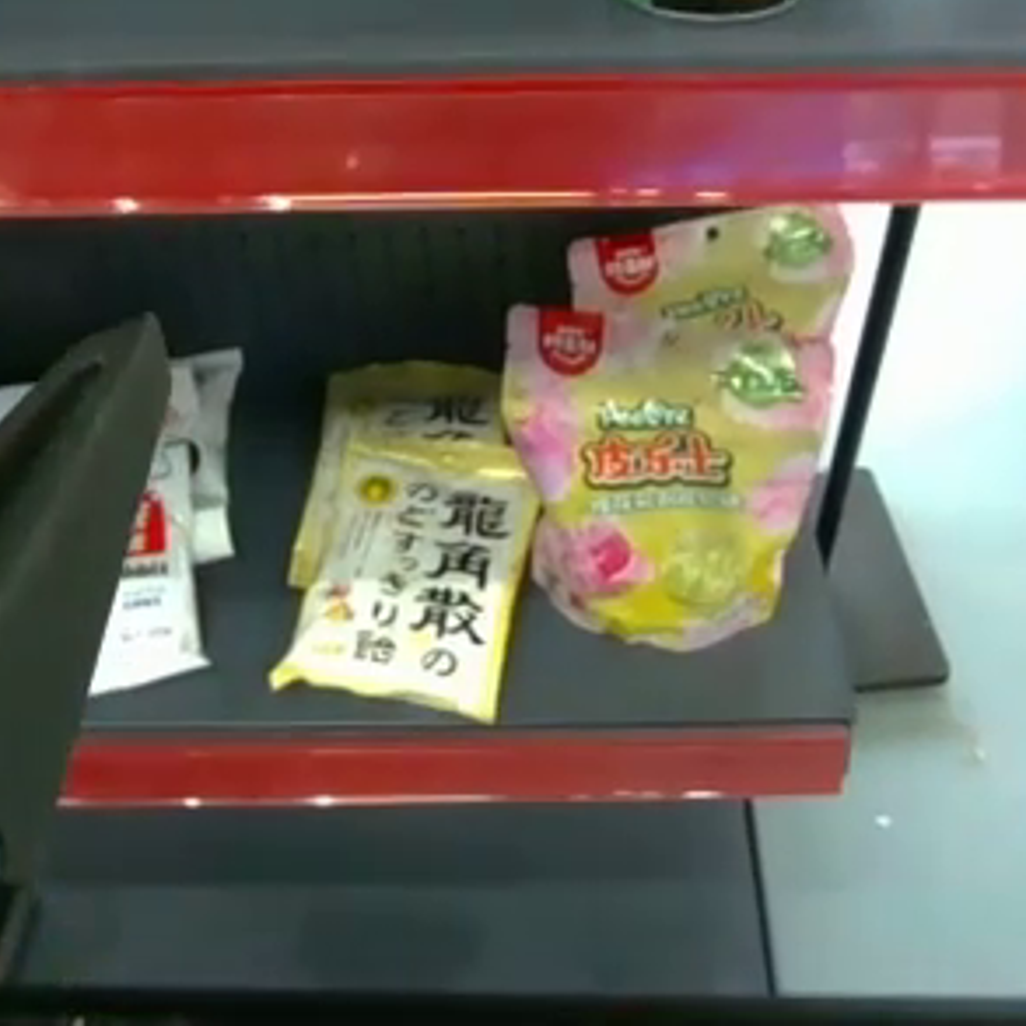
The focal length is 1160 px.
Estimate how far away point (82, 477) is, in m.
0.101
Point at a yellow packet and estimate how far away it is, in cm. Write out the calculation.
Location: (432, 513)
Endpoints: (328, 554), (517, 594)
Size in pixels = sqrt((517 - 328)**2 + (594 - 554)**2) = 193 px
True size ~ 11.9 cm
Depth = focal length * true size / size in pixels = 1160 * 11.9 / 193 = 71.5 cm
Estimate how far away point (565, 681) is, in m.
0.680
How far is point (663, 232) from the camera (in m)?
0.649
